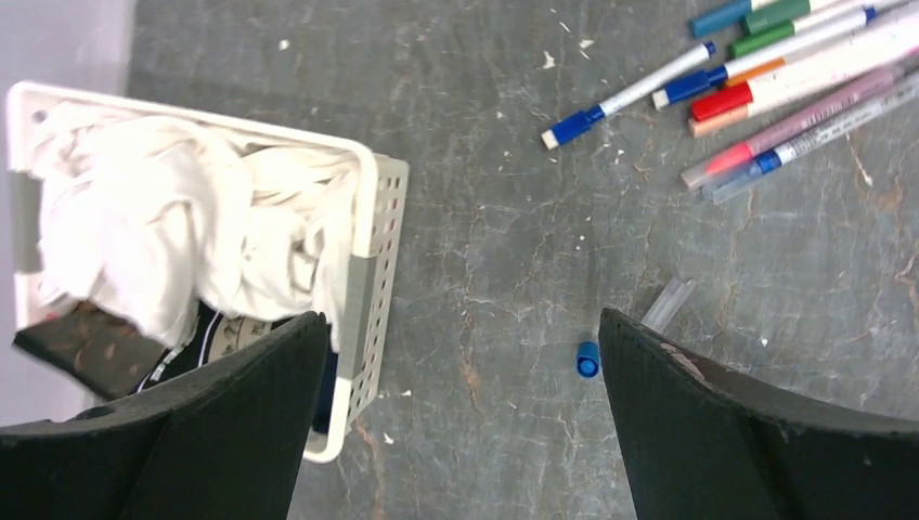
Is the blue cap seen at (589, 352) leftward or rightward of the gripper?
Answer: right
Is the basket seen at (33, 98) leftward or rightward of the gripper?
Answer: left
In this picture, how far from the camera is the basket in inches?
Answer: 13.1
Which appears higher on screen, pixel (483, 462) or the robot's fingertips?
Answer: the robot's fingertips
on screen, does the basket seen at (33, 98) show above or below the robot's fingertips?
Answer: above
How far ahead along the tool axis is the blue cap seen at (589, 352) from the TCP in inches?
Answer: 2.7
